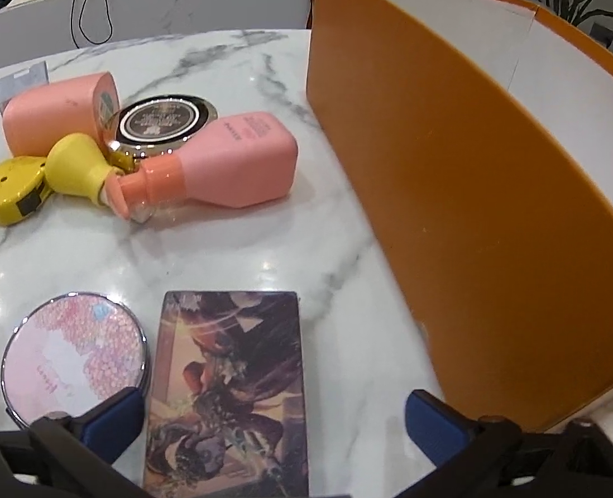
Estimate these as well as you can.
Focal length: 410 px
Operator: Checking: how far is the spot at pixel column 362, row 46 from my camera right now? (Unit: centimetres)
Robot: ~20.4 centimetres
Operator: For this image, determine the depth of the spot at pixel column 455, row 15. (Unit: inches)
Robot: ~11.4 inches
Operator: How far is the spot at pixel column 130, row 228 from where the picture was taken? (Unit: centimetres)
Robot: ~21.5 centimetres
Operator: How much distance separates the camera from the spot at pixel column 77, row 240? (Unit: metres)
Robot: ~0.206 metres
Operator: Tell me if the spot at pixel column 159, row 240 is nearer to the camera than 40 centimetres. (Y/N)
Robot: Y
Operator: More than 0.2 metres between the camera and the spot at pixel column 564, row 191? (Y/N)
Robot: N
